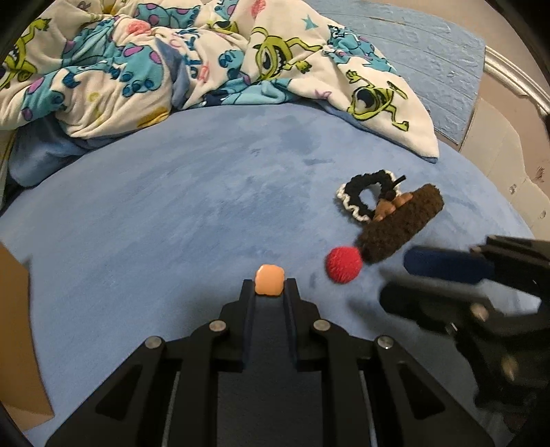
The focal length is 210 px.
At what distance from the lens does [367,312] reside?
121mm

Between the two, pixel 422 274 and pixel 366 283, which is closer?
pixel 422 274

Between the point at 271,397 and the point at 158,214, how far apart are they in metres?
0.17

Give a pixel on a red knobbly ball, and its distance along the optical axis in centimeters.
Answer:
(344,265), 12.8 centimeters

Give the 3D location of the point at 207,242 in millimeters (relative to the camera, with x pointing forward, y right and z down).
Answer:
(157, -47, 9)

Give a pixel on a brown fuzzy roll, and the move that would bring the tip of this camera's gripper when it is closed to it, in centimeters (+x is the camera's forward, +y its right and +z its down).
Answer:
[402,224], offset (0.3, 9.8, -3.9)

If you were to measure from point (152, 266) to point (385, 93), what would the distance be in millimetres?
397

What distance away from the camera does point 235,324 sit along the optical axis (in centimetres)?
8.3

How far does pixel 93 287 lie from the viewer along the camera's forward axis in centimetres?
12.4

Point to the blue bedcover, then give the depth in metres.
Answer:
(172, 213), 0.176 metres

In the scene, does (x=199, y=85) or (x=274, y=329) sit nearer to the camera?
(x=274, y=329)

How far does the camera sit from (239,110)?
0.35 metres

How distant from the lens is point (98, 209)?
18.2cm

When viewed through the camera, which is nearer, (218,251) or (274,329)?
(274,329)

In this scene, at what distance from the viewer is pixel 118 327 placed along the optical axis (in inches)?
4.22

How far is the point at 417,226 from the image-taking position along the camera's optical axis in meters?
0.14

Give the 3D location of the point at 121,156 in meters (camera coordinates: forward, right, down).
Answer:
(0.259, -0.233, -0.116)

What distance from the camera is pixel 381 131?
0.913 ft

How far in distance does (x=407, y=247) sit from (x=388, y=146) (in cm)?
19.7

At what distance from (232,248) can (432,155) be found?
1.084 ft
